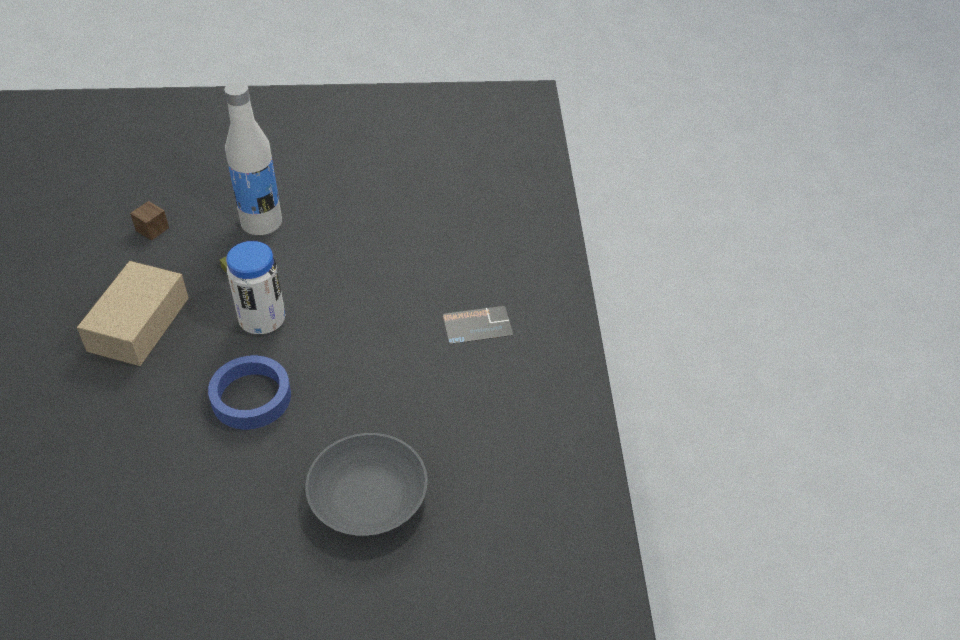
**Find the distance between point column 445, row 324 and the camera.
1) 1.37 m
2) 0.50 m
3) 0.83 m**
1

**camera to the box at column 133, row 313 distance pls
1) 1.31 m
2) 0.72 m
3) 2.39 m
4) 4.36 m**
1

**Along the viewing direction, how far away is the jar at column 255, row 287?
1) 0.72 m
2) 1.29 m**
2

